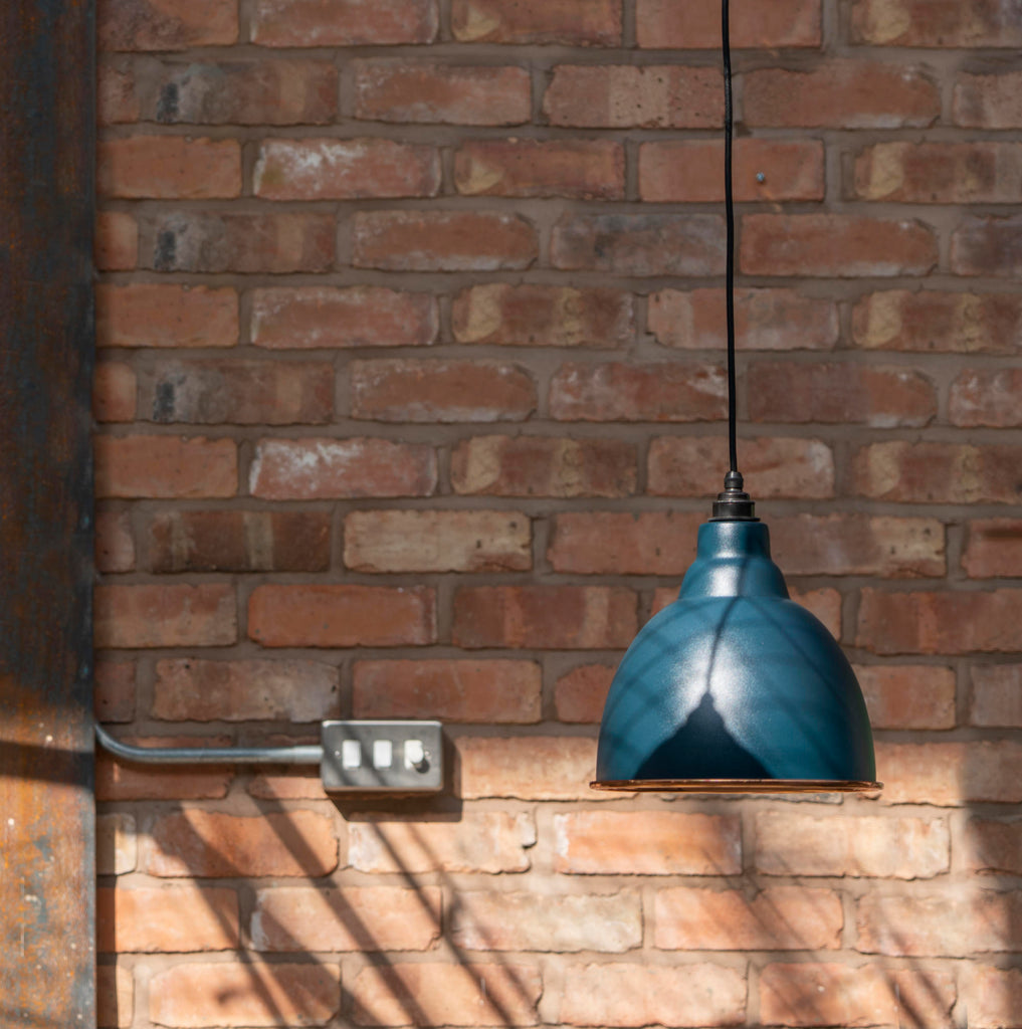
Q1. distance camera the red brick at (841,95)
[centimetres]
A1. ~208 centimetres

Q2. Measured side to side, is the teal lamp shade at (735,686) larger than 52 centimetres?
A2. no

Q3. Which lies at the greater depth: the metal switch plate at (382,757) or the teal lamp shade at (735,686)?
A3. the metal switch plate

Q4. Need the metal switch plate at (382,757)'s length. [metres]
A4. ~0.14 metres

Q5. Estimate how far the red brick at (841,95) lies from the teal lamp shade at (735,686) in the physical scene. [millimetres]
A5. ~890 millimetres

